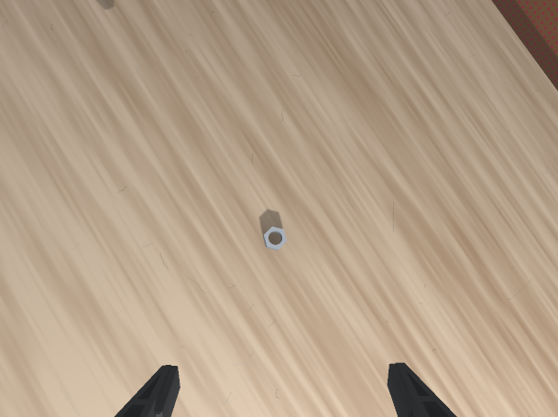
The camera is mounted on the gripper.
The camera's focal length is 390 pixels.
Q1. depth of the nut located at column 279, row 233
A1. Close to 9.6 in.

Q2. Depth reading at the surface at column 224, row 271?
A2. Around 9.4 in.

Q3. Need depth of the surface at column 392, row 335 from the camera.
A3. It's 9.7 in away.

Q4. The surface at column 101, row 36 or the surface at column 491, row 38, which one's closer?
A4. The closer one is the surface at column 101, row 36.

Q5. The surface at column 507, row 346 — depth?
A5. I'd estimate 10.0 in.

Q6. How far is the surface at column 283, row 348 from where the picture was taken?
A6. 9.3 in.

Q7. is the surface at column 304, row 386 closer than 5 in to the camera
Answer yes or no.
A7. no

